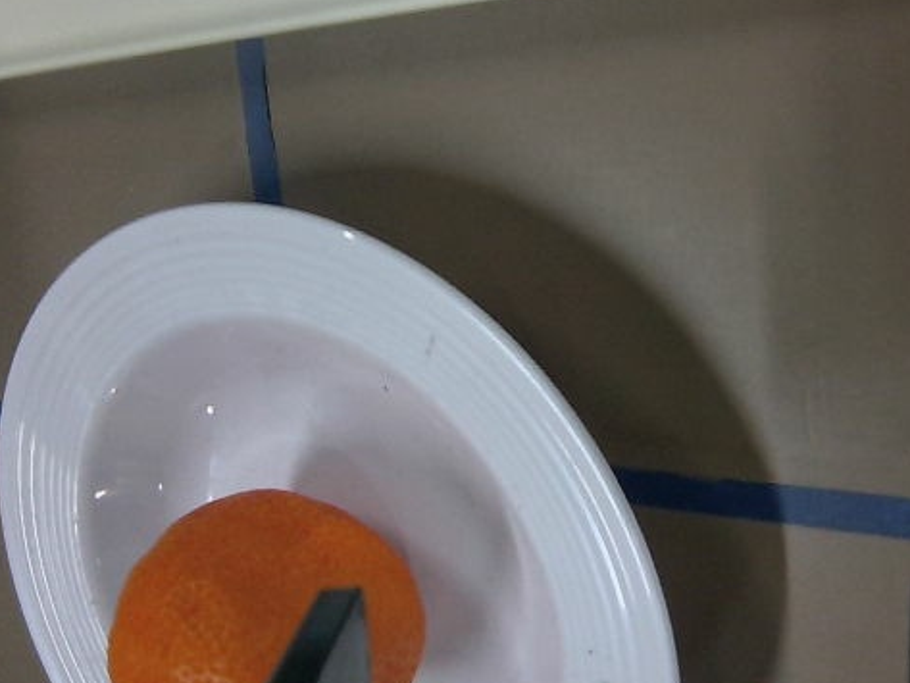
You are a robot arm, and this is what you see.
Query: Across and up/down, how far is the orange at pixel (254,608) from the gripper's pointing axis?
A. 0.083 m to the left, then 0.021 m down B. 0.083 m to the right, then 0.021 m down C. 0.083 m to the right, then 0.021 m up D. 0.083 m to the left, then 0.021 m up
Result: A
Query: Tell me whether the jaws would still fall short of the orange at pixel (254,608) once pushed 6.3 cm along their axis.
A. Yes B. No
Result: B
